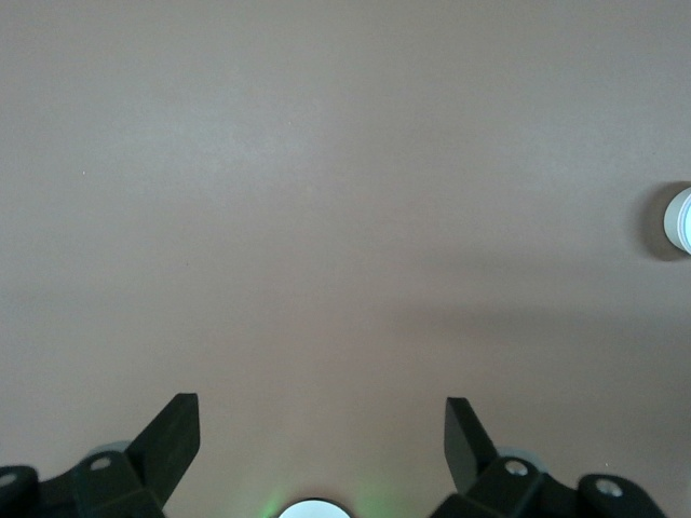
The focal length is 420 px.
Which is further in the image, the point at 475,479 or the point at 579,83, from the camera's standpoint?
the point at 579,83

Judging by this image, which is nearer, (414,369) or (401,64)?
(401,64)

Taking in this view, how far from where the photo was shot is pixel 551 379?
66.7cm

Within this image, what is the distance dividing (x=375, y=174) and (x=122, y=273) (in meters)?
0.426

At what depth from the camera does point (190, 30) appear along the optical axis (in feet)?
1.973

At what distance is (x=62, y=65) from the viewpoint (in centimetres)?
61.3

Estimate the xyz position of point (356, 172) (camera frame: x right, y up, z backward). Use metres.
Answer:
(0.012, 0.137, -0.626)

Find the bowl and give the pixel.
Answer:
(680, 218)

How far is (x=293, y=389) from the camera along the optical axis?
0.680 metres

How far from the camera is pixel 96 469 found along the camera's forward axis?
102 mm

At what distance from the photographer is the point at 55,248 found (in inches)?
25.77

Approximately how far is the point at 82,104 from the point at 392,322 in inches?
22.59

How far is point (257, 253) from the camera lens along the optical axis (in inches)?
25.51

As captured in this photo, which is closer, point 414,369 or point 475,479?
point 475,479

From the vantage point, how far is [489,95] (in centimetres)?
60.6

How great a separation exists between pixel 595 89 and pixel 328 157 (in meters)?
0.399

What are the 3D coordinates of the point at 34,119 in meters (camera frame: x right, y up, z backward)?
(-0.475, 0.218, -0.625)

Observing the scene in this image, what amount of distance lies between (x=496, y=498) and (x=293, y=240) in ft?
1.870
